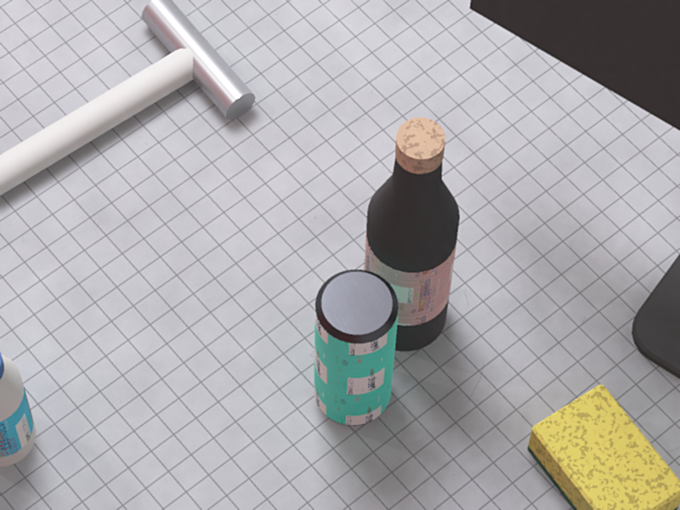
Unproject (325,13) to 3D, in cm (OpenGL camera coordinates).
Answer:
(-1.1, 18.5, -156.4)

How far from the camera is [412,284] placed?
1337 mm

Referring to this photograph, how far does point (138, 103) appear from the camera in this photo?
4.916 ft

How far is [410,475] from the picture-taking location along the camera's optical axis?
1379 mm

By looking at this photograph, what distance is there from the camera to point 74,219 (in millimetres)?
1471

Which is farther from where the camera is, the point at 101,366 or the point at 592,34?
the point at 101,366

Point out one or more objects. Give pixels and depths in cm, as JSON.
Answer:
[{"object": "can", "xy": [354, 346], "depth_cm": 128.5}]

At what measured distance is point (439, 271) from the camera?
1.334m

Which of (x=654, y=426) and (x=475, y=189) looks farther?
(x=475, y=189)

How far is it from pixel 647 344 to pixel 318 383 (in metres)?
0.235

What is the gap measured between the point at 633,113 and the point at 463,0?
0.528 ft

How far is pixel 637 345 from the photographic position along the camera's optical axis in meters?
1.423

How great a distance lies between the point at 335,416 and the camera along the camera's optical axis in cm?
138.4

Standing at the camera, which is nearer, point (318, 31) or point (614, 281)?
point (614, 281)

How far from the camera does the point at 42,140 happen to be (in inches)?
58.01

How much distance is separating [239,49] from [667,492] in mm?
475

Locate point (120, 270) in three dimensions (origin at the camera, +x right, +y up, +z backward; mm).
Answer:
(-156, -11, -1452)

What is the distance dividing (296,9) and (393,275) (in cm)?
31.6
